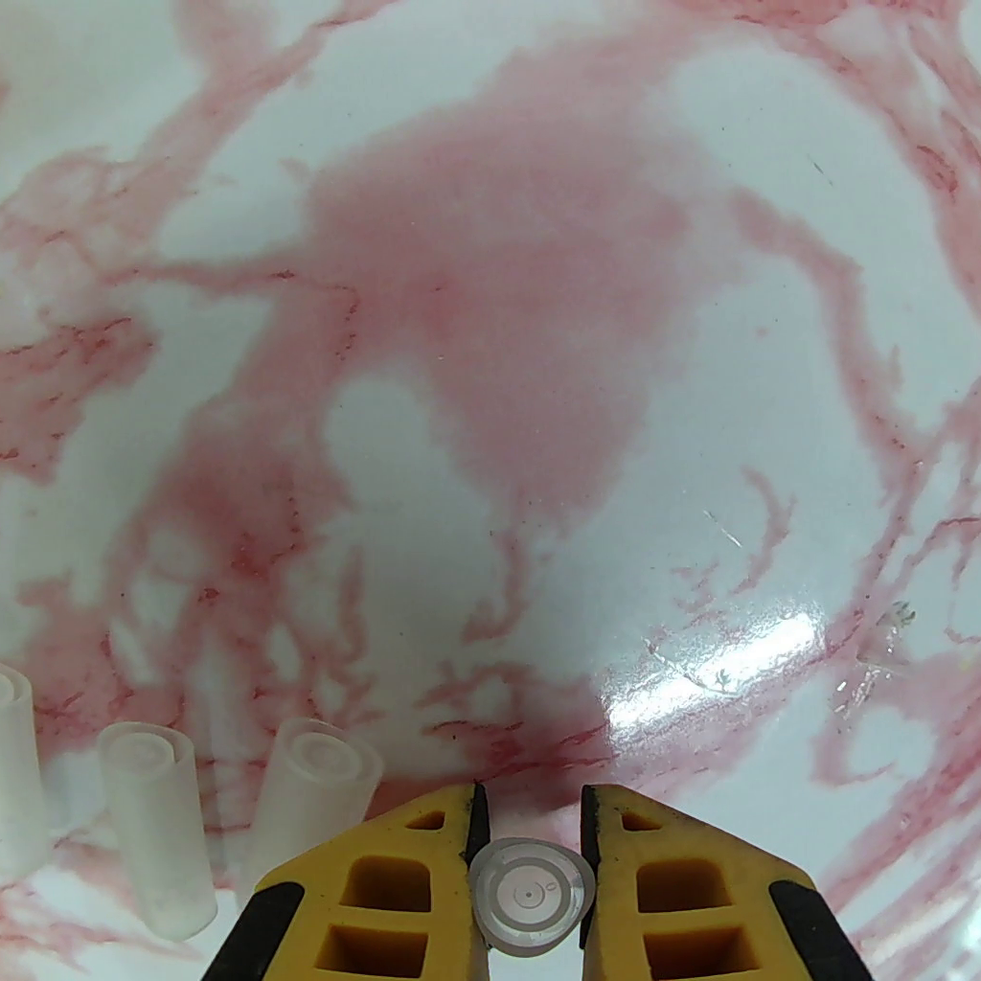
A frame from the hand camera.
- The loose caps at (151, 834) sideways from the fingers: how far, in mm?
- 59 millimeters to the left.
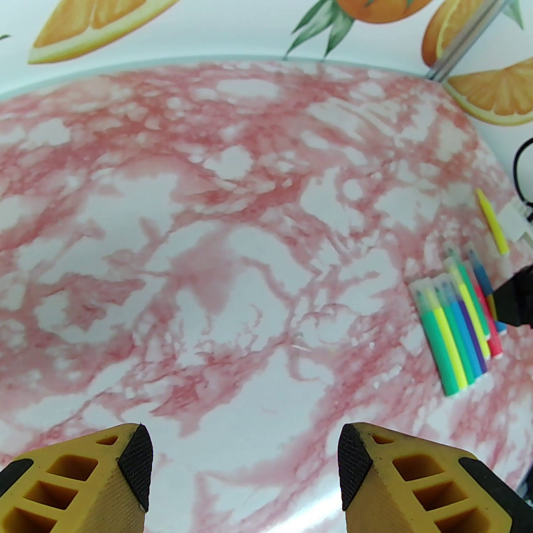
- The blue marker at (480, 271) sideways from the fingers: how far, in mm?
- 324 millimeters to the right.
